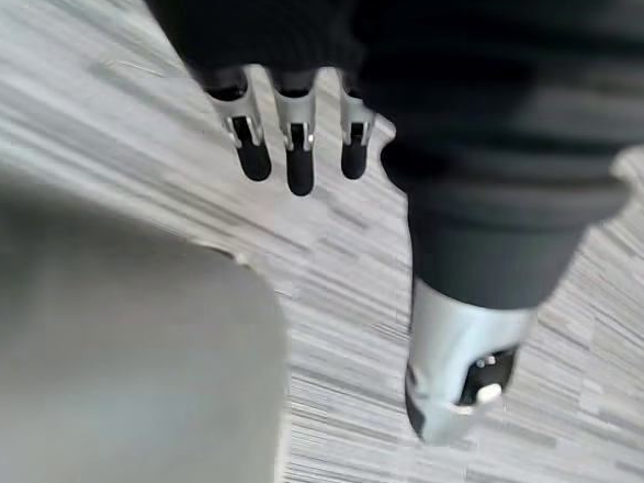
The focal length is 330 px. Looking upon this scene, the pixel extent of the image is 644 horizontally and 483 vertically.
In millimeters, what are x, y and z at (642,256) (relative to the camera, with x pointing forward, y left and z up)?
(1101, -1108, -51)

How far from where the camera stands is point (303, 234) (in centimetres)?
56.4

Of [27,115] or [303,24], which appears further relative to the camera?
[27,115]

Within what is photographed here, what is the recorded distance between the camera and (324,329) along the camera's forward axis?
57.7 centimetres

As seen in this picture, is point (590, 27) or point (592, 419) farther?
point (592, 419)

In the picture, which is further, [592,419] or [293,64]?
[592,419]

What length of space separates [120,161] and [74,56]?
14.1 cm

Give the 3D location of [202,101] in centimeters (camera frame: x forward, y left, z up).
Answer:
(49.8, 17.3, 20.4)

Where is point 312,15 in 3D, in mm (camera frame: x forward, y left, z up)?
(62, 2, 41)

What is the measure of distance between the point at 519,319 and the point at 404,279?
61.5cm

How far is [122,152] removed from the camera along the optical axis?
449 mm

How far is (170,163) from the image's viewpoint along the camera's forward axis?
18.57 inches

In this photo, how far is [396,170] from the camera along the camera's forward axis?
65mm

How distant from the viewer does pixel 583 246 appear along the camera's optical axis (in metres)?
0.951

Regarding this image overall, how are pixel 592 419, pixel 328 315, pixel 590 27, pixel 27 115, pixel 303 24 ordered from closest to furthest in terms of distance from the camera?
pixel 590 27 → pixel 303 24 → pixel 27 115 → pixel 328 315 → pixel 592 419

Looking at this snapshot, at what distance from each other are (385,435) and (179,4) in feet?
2.314

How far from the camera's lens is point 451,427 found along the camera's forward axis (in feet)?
0.247

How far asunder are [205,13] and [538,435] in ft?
3.439

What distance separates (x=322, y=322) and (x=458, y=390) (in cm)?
52.0

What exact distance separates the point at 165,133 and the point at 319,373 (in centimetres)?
44.2

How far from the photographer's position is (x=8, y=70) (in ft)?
1.343

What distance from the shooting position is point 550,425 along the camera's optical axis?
2.658 ft

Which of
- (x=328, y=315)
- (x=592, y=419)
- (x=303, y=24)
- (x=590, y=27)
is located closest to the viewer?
(x=590, y=27)
